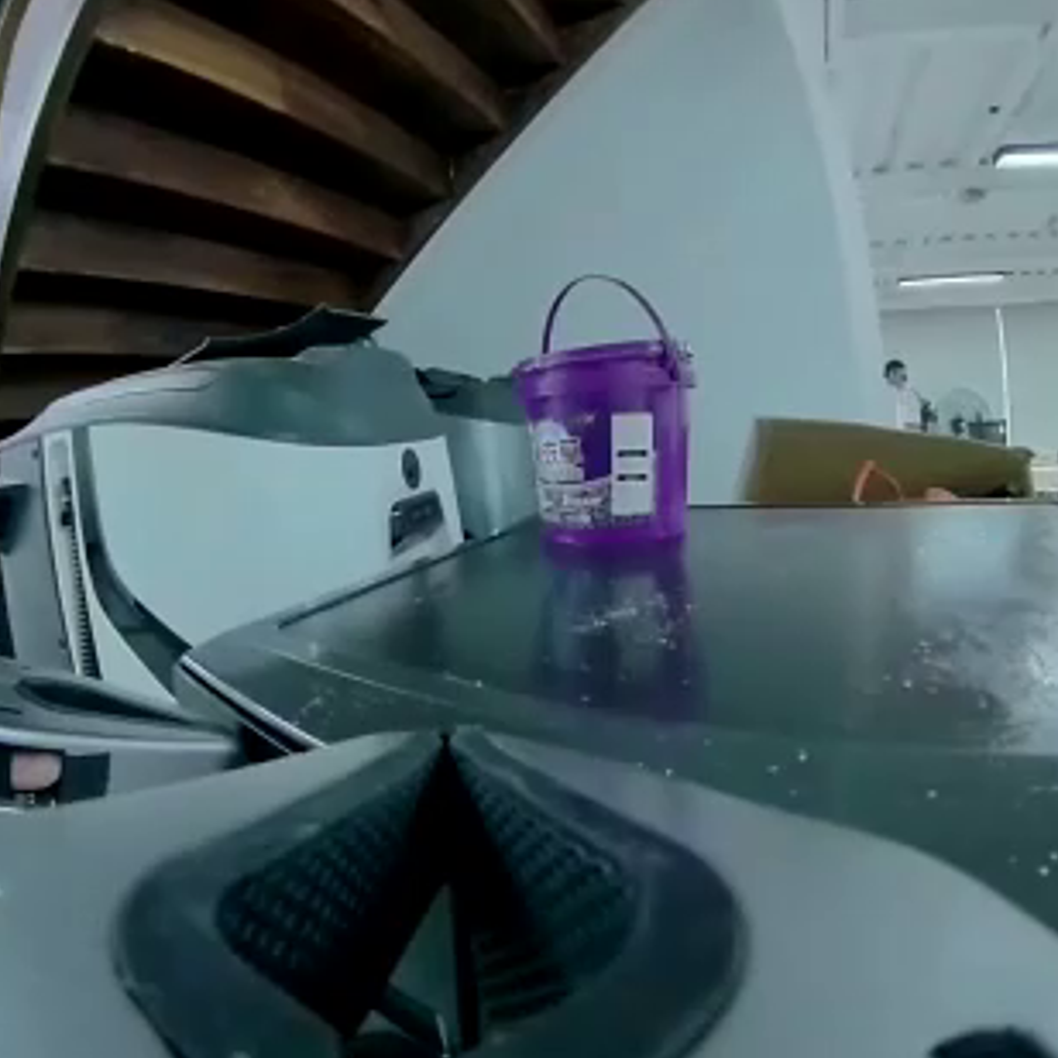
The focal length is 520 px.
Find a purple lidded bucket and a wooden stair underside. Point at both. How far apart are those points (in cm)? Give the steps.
Purple lidded bucket: at (602, 413), depth ≈ 41.5 cm
Wooden stair underside: at (386, 18), depth ≈ 101.1 cm
Difference in the image plane ≈ 110.6 cm
Depth difference = 101.1 - 41.5 = 59.6 cm
Straight-line distance = √(difference in the image plane² + depth difference²) = √(110.6² + 59.6²) = 125.6 cm
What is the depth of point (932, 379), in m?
3.988
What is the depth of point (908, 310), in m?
4.062
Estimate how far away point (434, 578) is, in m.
0.389
